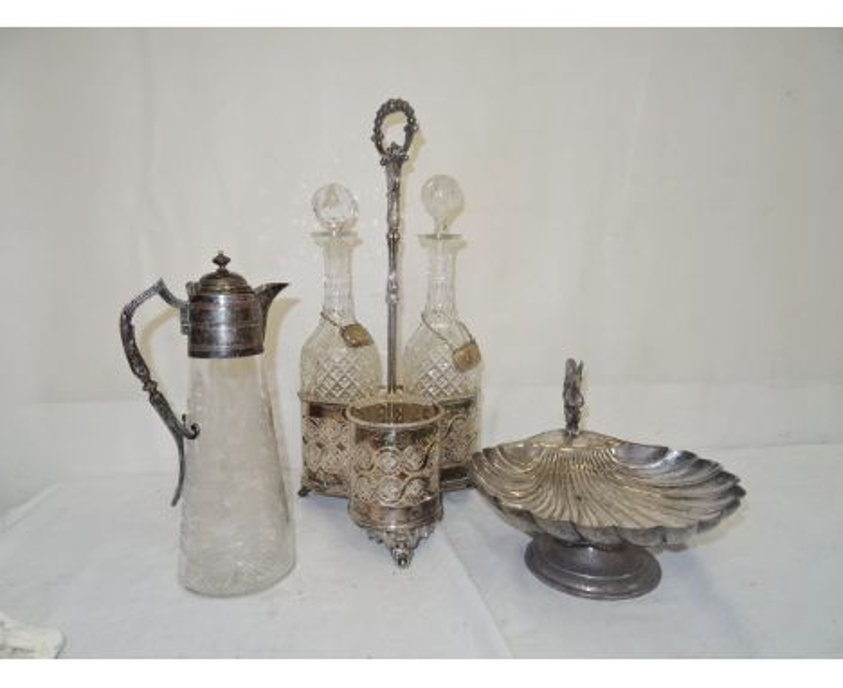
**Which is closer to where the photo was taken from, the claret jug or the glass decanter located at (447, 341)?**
the claret jug

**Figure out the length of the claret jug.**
25.9 cm

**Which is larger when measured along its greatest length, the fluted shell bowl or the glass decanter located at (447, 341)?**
the glass decanter

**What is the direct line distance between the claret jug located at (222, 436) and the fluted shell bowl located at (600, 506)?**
31.5 cm

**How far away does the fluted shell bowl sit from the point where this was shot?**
65.6 cm

